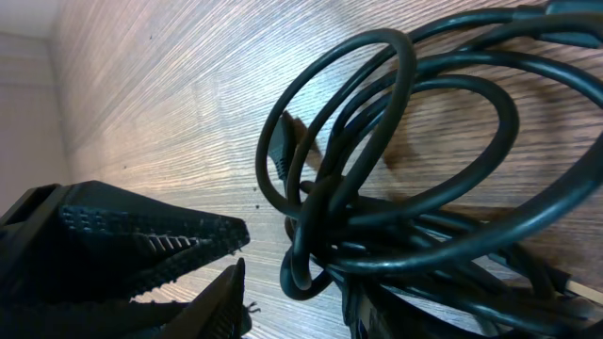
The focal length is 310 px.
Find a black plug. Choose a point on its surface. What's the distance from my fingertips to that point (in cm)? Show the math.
Where the fingertips would meet: at (297, 280), depth ~ 9.5 cm
Black plug: at (281, 147), depth ~ 19.4 cm
Forward = object depth - fingertip depth = 19.4 - 9.5 = 9.9 cm
Right of the fingertips ~ -1.1 cm
Down from the fingertips ~ -4.8 cm
Straight-line distance = sqrt(forward**2 + right**2 + down**2) = sqrt(9.9**2 + (-1.1)**2 + (-4.8)**2) = 11.1 cm
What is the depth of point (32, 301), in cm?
11.1
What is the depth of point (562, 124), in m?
0.114
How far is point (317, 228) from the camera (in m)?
0.092
